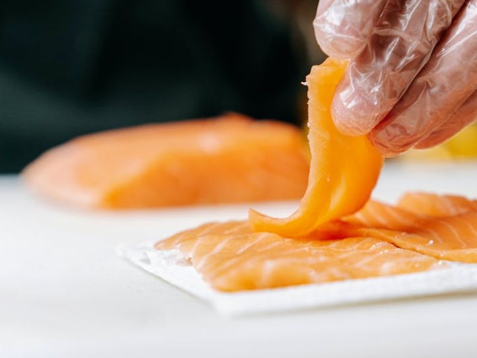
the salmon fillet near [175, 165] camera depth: 23.1 in
